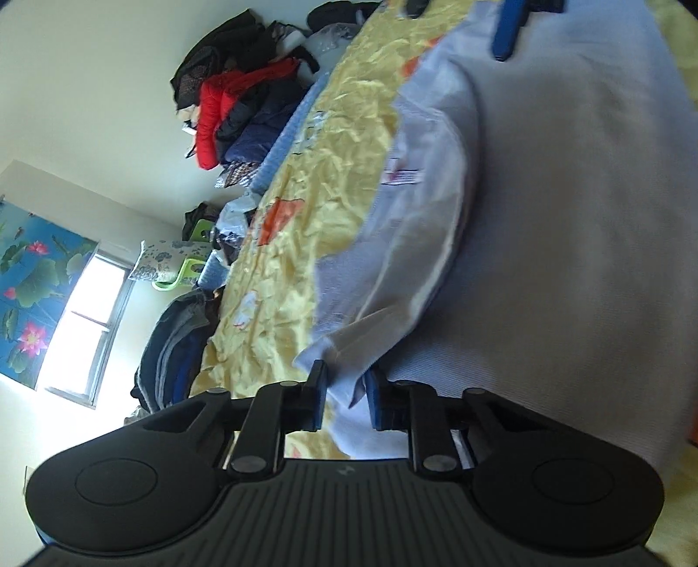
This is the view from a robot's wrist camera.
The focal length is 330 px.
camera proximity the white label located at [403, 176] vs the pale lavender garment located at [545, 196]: pale lavender garment
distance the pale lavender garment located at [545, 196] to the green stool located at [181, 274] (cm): 202.1
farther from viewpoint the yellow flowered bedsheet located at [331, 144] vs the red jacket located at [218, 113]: red jacket
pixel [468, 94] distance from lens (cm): 18.9
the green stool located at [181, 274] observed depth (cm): 182.2
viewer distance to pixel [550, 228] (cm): 12.0
